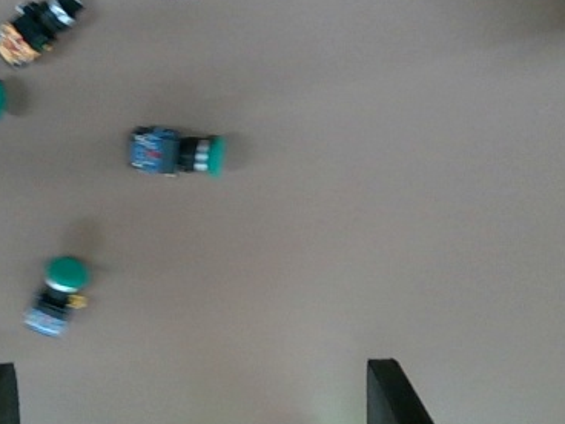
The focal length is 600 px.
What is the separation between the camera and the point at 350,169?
0.551 metres

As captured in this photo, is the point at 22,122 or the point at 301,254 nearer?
the point at 22,122

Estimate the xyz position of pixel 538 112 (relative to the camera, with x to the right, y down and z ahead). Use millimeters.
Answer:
(225, -88, 537)

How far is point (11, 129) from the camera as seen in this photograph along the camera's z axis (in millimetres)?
513

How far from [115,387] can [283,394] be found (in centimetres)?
18.2

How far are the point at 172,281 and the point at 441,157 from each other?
28.3cm

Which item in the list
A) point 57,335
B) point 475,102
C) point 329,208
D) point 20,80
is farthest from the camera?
point 57,335

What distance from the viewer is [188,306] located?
23.98 inches

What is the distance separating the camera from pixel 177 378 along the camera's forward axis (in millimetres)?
650

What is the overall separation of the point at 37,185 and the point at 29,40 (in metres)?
0.145

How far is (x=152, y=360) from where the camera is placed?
63.7 cm

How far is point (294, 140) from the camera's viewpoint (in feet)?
1.754

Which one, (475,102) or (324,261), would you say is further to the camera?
(324,261)

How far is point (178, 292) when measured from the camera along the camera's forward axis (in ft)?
1.971

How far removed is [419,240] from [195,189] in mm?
221

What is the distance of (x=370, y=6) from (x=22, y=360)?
1.646ft

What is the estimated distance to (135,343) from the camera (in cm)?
62.7

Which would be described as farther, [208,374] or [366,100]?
[208,374]

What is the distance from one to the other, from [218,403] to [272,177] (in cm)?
27.5

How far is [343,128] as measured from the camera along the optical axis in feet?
1.746

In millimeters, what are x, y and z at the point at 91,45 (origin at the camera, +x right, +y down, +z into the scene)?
(-163, -141, 483)

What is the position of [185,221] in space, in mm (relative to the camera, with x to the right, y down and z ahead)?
(-93, 9, 565)

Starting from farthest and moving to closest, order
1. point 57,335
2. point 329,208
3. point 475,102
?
1. point 57,335
2. point 329,208
3. point 475,102
